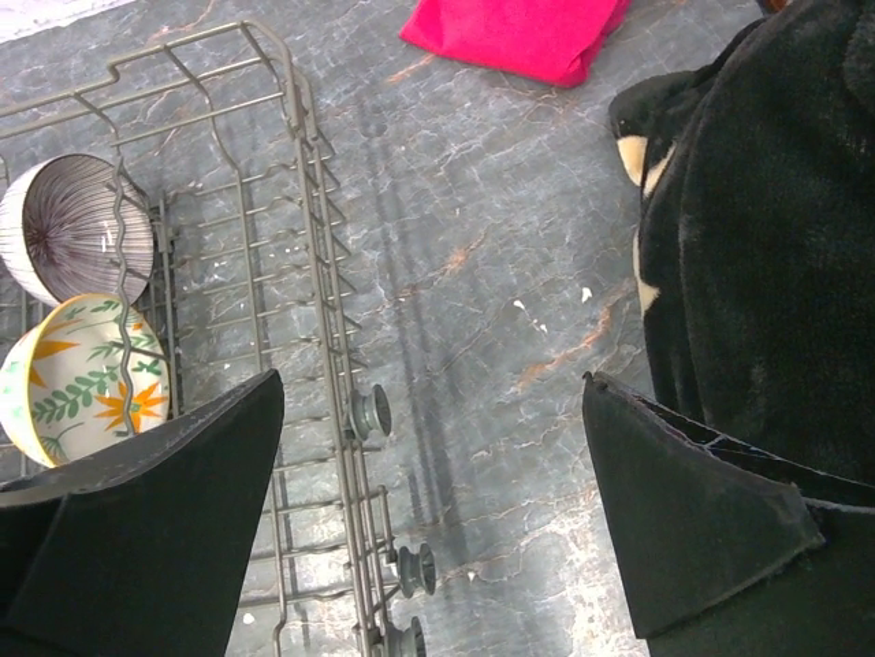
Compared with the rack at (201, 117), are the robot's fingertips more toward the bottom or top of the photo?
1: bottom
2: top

1

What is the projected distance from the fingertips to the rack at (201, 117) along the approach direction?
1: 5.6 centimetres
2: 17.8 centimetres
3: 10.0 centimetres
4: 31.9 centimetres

4

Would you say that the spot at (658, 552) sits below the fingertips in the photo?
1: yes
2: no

1

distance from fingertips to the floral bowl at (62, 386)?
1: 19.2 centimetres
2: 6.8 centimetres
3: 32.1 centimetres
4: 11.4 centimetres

3

